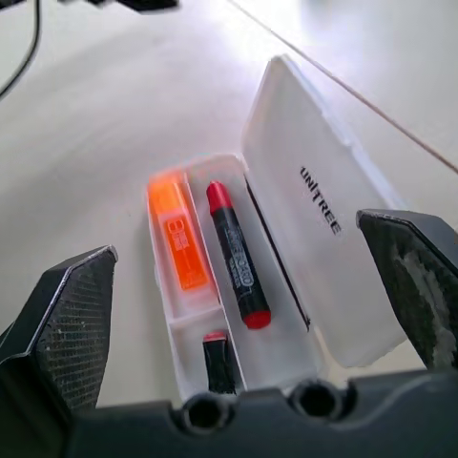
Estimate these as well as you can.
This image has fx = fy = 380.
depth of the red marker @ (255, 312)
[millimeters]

around 232 millimeters

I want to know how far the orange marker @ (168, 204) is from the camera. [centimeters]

around 29.1 centimeters

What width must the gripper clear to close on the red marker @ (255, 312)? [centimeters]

around 1.7 centimeters

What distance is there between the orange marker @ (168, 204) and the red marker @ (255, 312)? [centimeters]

around 11.0 centimeters

